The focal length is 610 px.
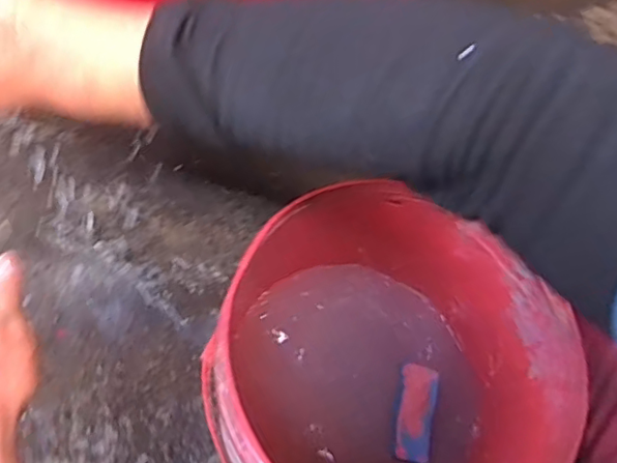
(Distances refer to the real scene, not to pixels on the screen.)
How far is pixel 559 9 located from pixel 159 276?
39.26 inches

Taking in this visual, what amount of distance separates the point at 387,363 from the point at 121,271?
40.0cm

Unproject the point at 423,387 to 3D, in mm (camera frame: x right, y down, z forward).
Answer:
(123, 171, 697)

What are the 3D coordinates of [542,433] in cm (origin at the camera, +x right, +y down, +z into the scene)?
(19.5, 17.0, 55.1)

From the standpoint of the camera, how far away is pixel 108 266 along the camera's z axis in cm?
85.9

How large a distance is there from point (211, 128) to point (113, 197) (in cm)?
67.0

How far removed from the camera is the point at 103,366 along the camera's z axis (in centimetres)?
80.3

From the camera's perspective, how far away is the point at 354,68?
0.242 meters

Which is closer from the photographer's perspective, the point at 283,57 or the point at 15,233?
the point at 283,57

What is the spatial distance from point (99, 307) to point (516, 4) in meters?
1.043

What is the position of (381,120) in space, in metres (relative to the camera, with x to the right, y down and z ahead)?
(0.027, -0.043, 0.241)

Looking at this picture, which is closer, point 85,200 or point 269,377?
point 269,377

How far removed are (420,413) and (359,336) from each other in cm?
10.2

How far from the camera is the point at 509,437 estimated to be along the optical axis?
59.9cm

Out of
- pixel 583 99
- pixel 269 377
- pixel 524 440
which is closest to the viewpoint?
pixel 583 99

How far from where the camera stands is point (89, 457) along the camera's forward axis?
756mm

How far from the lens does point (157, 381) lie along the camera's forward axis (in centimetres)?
81.4

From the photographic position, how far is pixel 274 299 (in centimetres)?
69.7

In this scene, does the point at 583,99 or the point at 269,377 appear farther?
the point at 269,377

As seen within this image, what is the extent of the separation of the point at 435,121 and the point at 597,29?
4.021ft

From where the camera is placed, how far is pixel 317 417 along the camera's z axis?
26.32 inches

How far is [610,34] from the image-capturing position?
1.288 metres

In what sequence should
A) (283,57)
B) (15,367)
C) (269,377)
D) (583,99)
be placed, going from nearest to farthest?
(583,99) < (283,57) < (15,367) < (269,377)
